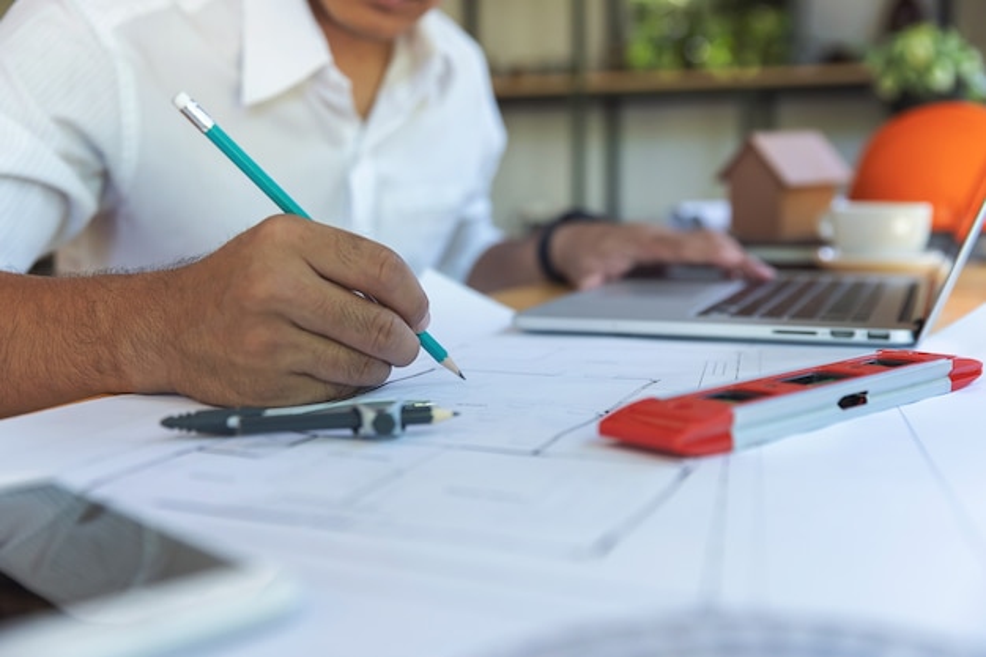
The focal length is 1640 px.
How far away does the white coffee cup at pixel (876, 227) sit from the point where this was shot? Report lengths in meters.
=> 1.666m.
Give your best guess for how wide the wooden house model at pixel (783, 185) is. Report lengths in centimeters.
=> 14.2cm.
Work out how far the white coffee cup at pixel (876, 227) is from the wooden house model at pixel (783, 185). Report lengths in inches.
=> 9.1in.
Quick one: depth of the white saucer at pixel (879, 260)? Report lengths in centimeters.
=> 165.8cm.
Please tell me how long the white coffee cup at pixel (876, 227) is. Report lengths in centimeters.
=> 11.2cm.
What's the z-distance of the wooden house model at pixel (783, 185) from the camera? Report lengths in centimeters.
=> 188.1cm.
